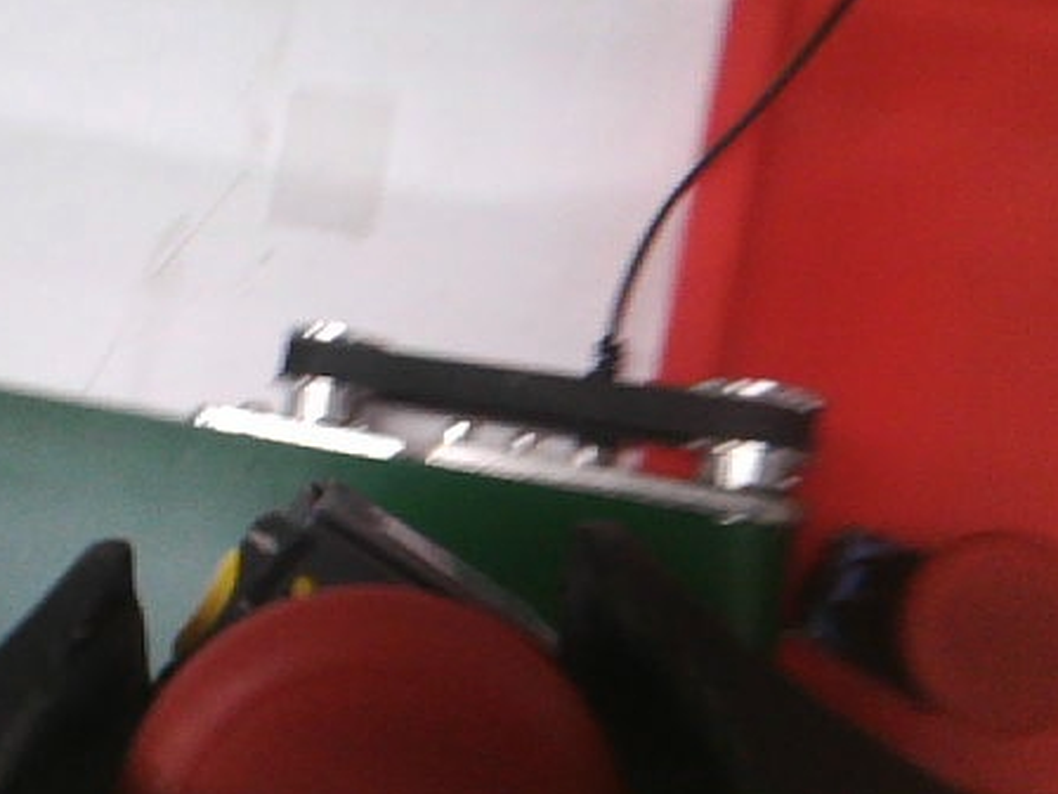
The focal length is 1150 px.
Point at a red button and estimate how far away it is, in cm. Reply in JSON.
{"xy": [374, 773], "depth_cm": 8.5}
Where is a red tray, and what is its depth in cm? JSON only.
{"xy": [917, 242], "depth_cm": 30.9}
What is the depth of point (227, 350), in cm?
30.8
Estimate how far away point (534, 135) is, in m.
0.32
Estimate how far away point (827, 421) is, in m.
0.30
